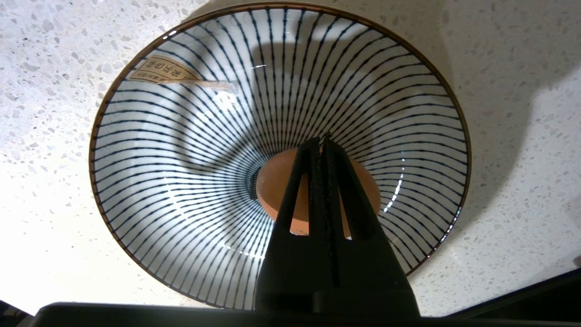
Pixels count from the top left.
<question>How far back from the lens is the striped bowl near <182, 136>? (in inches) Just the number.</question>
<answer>6.1</answer>
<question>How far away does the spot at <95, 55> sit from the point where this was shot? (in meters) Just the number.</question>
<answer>0.138</answer>
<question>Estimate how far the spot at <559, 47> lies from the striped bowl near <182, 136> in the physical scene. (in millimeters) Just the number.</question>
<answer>192</answer>
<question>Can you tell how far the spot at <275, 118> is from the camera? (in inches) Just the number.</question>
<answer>6.0</answer>
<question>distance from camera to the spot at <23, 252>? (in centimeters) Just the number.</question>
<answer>20.1</answer>
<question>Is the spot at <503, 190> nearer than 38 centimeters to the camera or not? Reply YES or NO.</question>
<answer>YES</answer>
